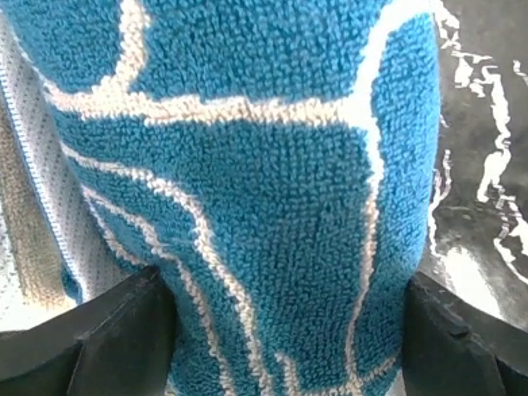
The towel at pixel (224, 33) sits 8.1cm from the gripper's fingertips.
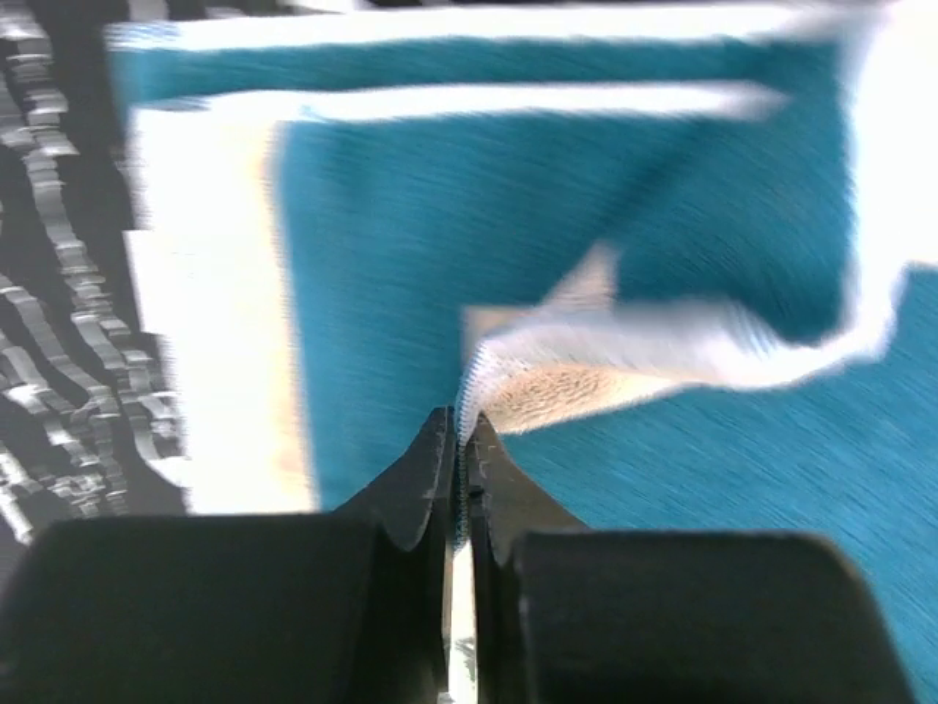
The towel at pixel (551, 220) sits 6.0cm from the gripper's fingertips.
